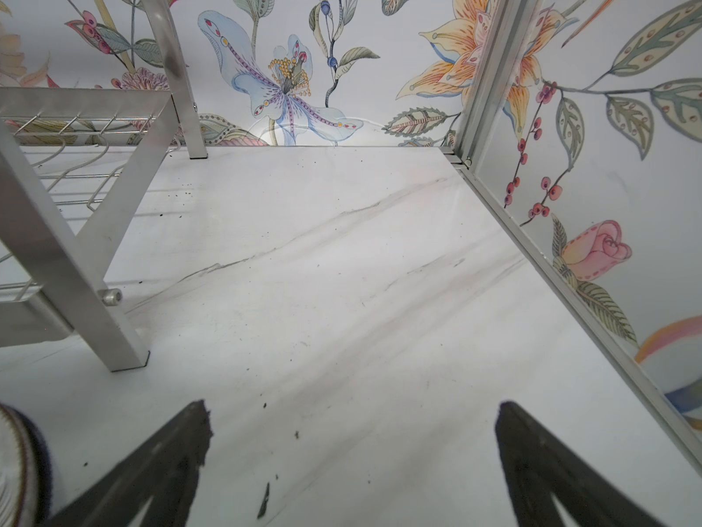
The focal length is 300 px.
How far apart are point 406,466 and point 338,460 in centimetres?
3.7

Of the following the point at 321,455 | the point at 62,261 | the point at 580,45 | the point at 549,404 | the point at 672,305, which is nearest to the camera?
the point at 62,261

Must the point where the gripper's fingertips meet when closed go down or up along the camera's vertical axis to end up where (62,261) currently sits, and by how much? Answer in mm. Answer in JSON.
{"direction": "up", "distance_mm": 47}

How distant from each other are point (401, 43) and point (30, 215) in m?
0.432

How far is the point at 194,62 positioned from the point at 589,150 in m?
0.479

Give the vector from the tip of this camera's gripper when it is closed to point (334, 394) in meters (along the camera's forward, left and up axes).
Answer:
(0.089, 0.009, -0.029)

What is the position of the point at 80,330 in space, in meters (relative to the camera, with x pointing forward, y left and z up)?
(0.154, 0.142, -0.032)

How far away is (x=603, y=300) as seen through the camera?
0.297m

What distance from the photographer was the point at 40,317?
14.1cm

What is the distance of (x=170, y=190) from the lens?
310mm

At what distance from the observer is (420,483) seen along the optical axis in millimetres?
159

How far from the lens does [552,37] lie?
1.080ft

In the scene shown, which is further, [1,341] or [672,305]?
[672,305]

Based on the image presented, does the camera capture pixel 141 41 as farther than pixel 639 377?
Yes

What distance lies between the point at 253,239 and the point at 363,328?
13.1cm

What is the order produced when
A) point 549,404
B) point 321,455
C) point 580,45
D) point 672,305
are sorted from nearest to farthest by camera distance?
point 321,455, point 549,404, point 672,305, point 580,45

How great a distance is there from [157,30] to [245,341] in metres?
0.285

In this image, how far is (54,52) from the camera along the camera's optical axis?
0.341 meters

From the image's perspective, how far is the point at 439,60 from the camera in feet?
1.340

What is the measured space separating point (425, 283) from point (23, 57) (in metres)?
0.528

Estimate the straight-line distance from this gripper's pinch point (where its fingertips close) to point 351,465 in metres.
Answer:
0.085

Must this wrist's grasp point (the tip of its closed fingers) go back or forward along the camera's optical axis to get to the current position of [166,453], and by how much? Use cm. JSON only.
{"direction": "back", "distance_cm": 2.1}

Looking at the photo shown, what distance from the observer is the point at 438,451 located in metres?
0.170

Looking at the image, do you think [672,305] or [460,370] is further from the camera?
[672,305]

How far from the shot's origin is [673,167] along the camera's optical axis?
23.3cm

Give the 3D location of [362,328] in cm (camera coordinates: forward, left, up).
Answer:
(21.9, -0.8, -4.4)

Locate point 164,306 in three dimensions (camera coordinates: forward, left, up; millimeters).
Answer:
(217, 137, -29)
